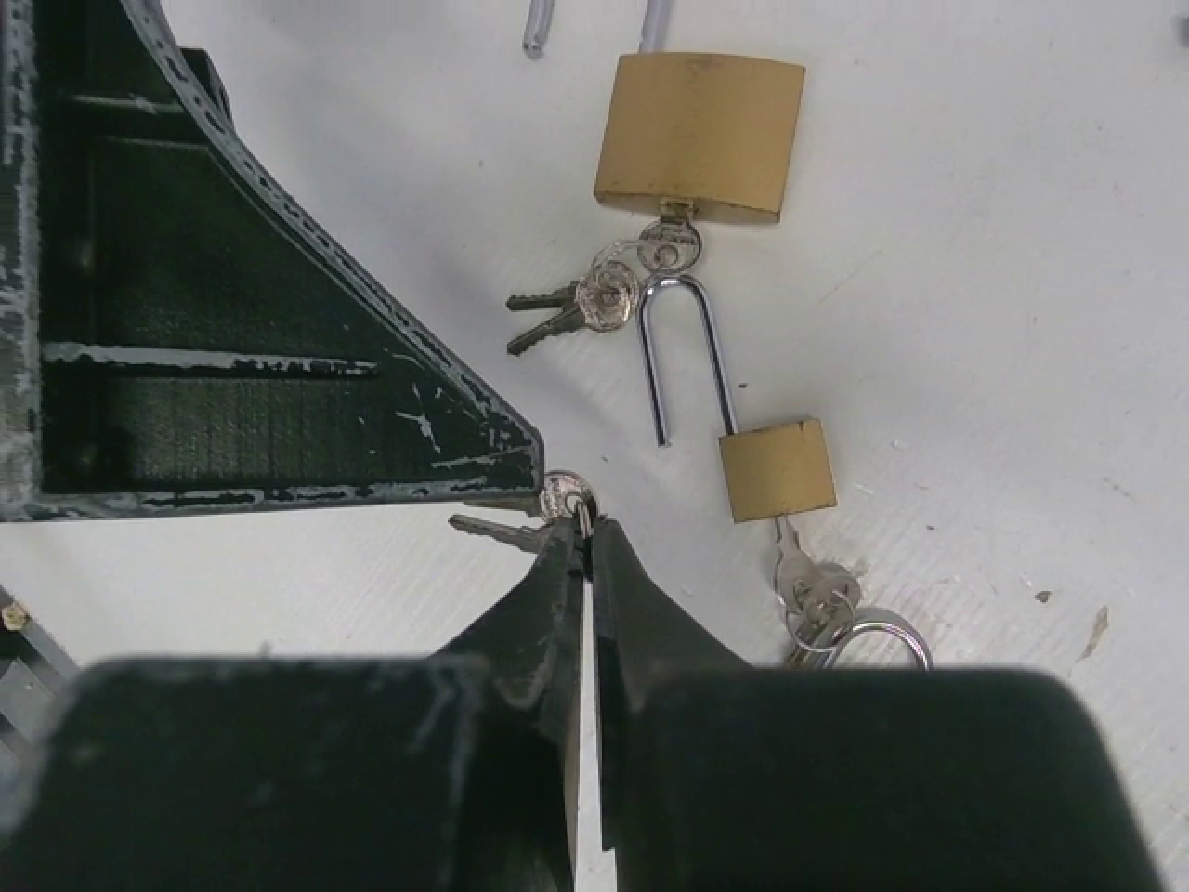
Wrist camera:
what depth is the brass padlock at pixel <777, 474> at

20.7 cm

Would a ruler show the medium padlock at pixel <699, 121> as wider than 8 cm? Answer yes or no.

No

